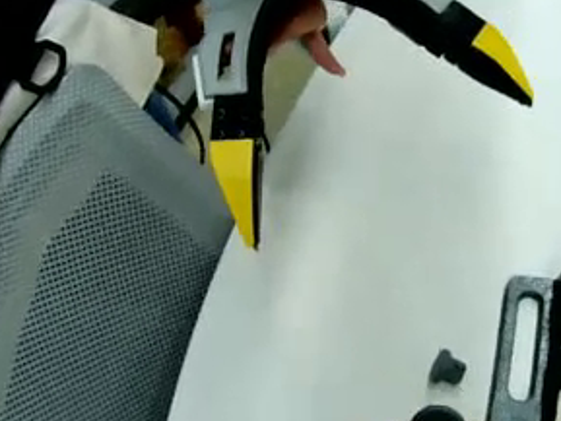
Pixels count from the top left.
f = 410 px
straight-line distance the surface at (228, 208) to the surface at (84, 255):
0.11 metres
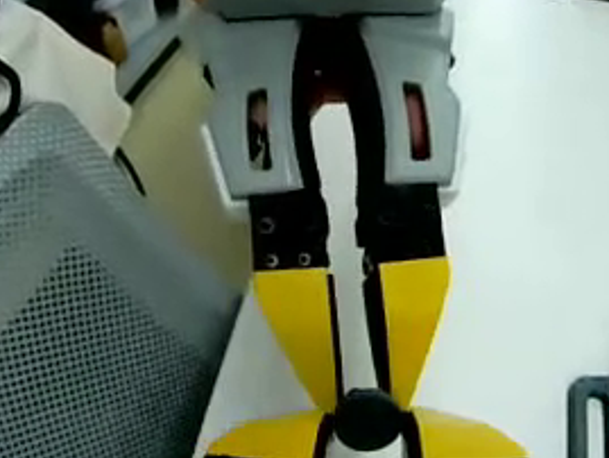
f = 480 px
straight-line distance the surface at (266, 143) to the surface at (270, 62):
0.03 metres
